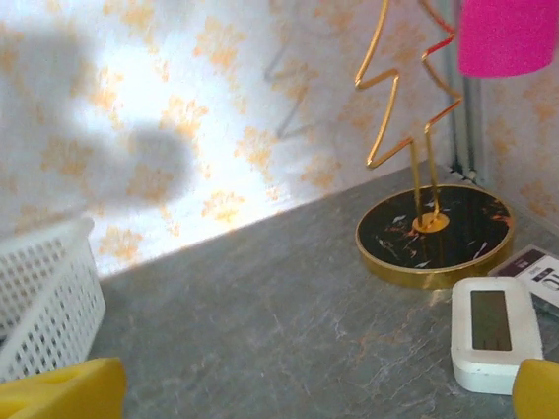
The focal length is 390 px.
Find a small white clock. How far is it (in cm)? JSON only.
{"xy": [496, 333], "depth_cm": 26.1}
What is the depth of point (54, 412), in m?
0.070
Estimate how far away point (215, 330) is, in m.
0.373
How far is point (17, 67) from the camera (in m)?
0.397
